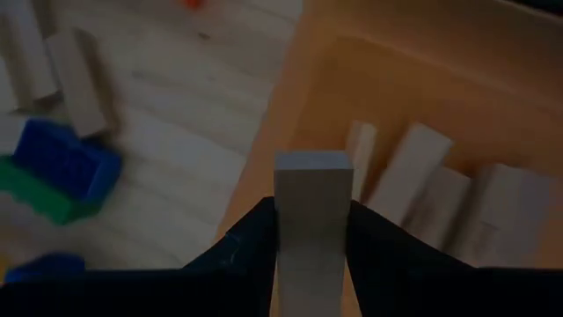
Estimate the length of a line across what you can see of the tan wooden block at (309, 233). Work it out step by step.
True size ≈ 2.2 cm
Edge pixels: (279, 233), (345, 233)
Apparent size = 345 - 279 = 66 px
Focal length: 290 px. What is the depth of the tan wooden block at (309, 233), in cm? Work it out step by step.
Distance from the camera = focal length * true size / apparent size = 290 * 2.2 / 66 = 9.7 cm
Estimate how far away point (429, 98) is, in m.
0.181
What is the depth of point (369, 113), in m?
0.187
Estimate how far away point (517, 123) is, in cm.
17.5
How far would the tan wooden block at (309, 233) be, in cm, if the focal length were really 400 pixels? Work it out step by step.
Distance from the camera = focal length * true size / apparent size = 400 * 2.2 / 66 = 13.3 cm
